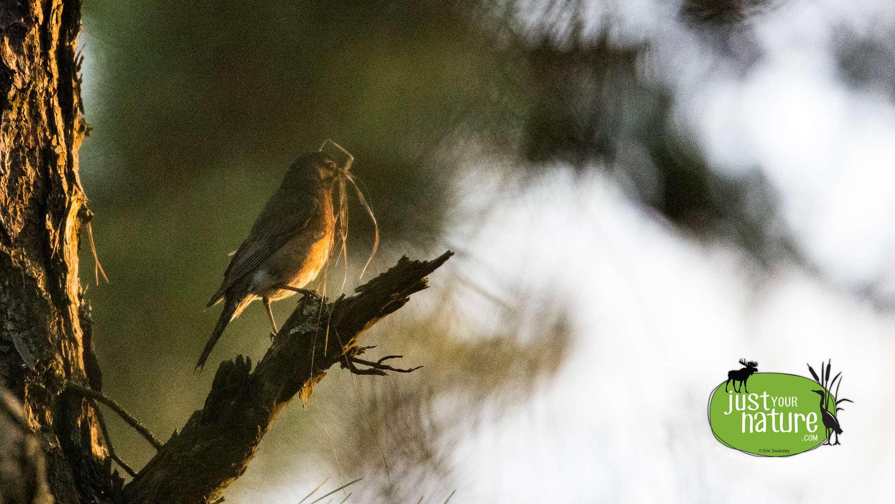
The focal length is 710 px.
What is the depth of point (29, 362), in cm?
41.8
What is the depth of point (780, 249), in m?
0.509
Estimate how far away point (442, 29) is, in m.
0.530
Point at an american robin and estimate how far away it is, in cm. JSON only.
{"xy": [282, 244], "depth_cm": 69.1}
